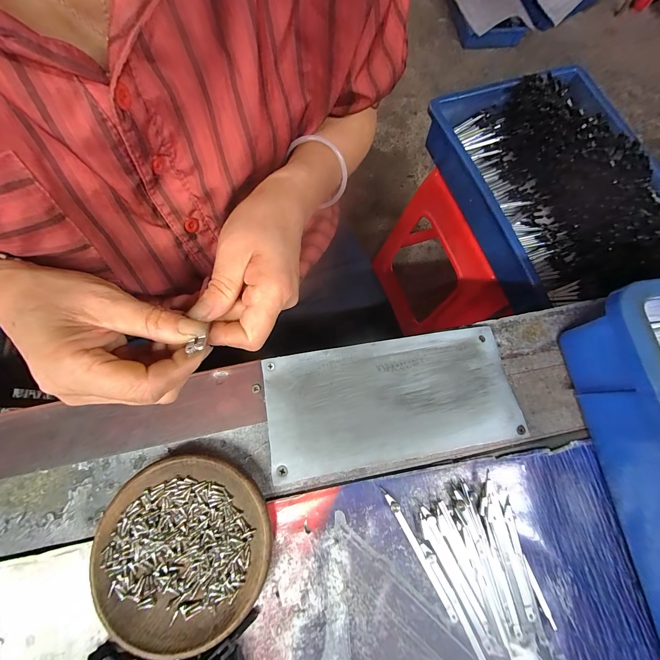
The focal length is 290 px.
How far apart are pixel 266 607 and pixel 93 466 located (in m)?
0.163

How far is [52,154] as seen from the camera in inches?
6.99

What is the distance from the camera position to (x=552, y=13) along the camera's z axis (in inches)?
46.10

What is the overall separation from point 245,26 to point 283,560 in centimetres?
34.0

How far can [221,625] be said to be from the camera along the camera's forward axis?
7.27 inches

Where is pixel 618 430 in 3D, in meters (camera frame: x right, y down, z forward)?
(0.205, 0.072, 0.204)

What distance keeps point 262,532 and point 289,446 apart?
57 mm

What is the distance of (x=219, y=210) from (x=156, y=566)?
0.275 m

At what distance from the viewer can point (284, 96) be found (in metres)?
0.217

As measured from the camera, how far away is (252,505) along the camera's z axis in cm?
20.3

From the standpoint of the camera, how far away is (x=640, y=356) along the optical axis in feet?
0.577

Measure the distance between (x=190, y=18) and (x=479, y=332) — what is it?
0.288 metres

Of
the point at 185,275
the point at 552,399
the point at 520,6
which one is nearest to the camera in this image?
the point at 552,399

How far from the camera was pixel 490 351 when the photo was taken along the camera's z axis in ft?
0.798

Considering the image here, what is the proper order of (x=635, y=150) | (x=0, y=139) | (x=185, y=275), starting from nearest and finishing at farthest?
(x=0, y=139)
(x=185, y=275)
(x=635, y=150)

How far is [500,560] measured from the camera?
0.206 metres

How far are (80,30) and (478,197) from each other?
45.3 centimetres

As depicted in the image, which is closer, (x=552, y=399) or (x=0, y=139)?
(x=0, y=139)

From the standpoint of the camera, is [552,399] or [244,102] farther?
[552,399]

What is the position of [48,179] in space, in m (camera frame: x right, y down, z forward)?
(-0.178, -0.095, 0.182)

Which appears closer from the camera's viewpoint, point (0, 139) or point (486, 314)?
point (0, 139)

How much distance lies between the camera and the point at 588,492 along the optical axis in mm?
223

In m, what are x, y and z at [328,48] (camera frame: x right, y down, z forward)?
(-0.001, -0.200, 0.203)
